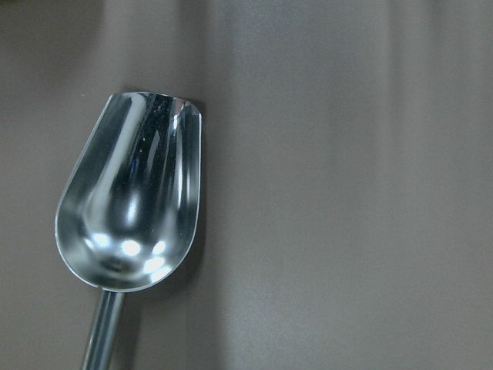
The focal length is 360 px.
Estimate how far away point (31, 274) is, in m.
0.286
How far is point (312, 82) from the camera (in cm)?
27.4
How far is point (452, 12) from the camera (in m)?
0.270
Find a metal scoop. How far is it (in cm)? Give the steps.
Location: (126, 201)
Edge pixels: (54, 223), (193, 241)
Apparent size = √((193 - 54)² + (241 - 223)²) = 140 px
True size ≈ 9.4 cm
Depth = focal length × true size / apparent size = 360 × 9.4 / 140 = 24.2 cm
